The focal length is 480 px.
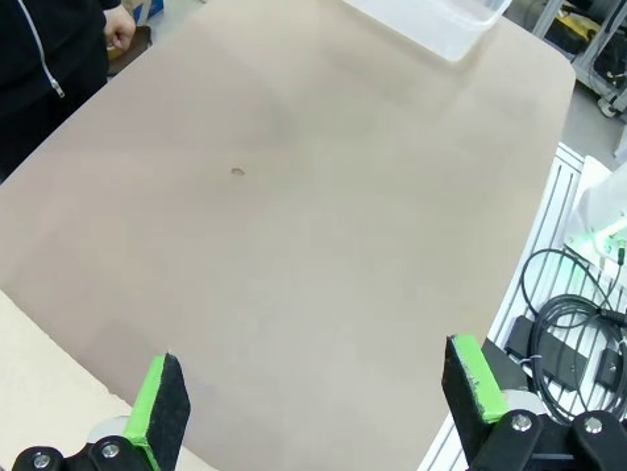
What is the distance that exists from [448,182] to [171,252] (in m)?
0.36

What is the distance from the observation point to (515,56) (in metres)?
0.76

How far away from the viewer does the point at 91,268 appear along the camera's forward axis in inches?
19.50

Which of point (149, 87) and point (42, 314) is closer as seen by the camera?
point (42, 314)

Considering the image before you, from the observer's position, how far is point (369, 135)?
62.6 centimetres

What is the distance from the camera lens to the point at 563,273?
0.76 meters

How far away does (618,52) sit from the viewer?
1858 millimetres

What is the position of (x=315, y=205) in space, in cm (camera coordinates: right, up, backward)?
(0.2, 3.6, -57.0)

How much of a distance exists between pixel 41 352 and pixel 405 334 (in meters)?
0.37

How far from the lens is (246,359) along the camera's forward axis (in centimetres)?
48.1

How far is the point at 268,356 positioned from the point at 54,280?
0.26 m

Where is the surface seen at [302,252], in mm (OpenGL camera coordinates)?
(-13, -19, -541)

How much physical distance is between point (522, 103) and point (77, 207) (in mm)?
673

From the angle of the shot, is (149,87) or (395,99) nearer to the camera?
(149,87)

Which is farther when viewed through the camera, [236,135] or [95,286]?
[236,135]

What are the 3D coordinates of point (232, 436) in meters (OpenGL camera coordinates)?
(-0.079, -0.202, -0.446)

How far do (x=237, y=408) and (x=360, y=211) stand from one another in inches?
10.57

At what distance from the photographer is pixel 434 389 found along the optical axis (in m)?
0.49

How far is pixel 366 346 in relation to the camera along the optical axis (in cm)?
50.6

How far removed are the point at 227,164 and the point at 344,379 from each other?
11.42 inches

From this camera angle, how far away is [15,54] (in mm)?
543

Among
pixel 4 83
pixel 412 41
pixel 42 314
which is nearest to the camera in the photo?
pixel 42 314

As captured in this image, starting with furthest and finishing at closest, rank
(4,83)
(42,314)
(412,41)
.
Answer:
(412,41) > (4,83) > (42,314)
